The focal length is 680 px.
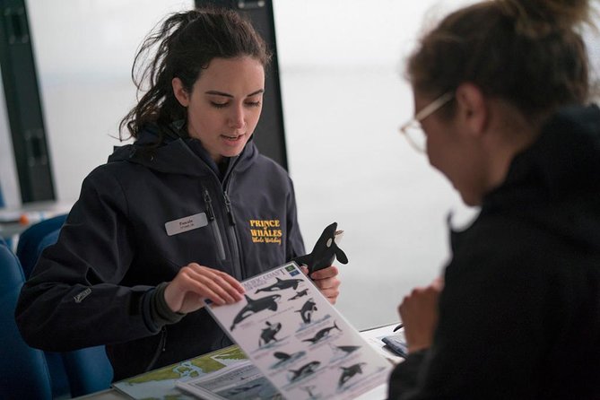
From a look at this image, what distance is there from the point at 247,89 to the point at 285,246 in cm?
47

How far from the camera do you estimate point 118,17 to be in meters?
4.81

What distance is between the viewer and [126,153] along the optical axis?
167 cm

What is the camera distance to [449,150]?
3.08 feet

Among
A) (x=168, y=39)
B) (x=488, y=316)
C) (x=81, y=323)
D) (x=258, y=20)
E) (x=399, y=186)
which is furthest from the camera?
(x=399, y=186)

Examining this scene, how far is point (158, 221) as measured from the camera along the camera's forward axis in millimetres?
1627

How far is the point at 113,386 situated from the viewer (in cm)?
142

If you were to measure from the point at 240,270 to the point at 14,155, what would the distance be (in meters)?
3.61

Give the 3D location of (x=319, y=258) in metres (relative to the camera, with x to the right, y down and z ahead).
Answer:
(0.05, 0.14, 1.57)

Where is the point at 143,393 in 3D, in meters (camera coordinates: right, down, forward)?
(-0.31, 0.39, 1.36)

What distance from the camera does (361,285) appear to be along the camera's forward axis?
4.46 meters

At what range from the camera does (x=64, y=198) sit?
536 cm

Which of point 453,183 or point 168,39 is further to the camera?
point 168,39

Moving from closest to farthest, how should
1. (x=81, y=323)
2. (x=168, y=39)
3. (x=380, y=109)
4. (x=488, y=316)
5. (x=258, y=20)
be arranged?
(x=488, y=316) → (x=81, y=323) → (x=168, y=39) → (x=258, y=20) → (x=380, y=109)

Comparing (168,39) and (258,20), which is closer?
(168,39)

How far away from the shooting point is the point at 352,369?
1.28 m

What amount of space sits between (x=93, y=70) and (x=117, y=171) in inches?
148

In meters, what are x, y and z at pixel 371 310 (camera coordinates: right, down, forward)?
(0.44, 0.69, 4.18)

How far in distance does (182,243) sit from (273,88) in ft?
3.63

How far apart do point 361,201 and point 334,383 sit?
12.9 ft

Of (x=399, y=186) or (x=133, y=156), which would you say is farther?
(x=399, y=186)

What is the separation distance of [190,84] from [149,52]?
0.26 metres

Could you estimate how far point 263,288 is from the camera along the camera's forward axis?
134 centimetres
